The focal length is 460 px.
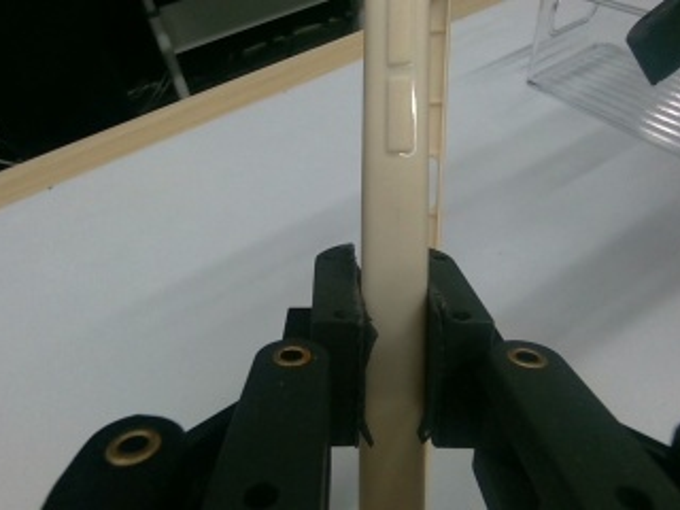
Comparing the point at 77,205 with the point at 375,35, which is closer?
the point at 375,35

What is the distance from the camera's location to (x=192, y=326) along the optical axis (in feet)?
0.816

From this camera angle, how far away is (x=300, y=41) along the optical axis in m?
1.933

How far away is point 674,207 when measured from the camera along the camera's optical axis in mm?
262

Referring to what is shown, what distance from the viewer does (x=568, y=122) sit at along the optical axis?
32.5 centimetres

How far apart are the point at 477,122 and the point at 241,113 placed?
190mm

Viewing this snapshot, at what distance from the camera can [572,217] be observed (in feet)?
0.872

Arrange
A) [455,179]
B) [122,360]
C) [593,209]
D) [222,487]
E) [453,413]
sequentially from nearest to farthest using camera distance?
[222,487] < [453,413] < [122,360] < [593,209] < [455,179]

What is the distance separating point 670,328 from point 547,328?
0.055m

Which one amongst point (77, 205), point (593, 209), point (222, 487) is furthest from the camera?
point (77, 205)

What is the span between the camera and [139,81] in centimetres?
160.6

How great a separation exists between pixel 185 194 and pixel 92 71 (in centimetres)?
124.9

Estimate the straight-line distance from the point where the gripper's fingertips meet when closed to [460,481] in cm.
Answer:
11.4

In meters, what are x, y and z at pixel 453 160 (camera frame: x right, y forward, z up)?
(0.077, 0.312, 0.064)

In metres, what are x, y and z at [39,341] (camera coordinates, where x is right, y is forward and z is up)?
(-0.167, 0.255, -0.048)

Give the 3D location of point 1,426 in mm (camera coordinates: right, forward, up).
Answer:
(-166, 223, -84)

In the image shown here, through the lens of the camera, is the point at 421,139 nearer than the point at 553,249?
Yes

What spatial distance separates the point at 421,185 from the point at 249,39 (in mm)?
1937

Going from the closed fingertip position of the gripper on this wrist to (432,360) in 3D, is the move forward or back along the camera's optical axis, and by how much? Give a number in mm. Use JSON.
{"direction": "back", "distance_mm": 32}

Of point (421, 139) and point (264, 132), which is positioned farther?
point (264, 132)

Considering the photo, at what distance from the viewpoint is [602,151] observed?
0.300 metres

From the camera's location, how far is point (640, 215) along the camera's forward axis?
26.0 centimetres

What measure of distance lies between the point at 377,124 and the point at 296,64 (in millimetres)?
427

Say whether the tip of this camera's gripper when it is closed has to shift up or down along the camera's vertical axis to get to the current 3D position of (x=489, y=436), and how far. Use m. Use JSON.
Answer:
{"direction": "down", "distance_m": 0.022}

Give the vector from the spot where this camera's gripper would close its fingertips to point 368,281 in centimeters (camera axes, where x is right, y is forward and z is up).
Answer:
(-0.4, -2.8, 0.3)

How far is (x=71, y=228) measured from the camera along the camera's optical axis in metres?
0.315

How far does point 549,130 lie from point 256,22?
5.606 ft
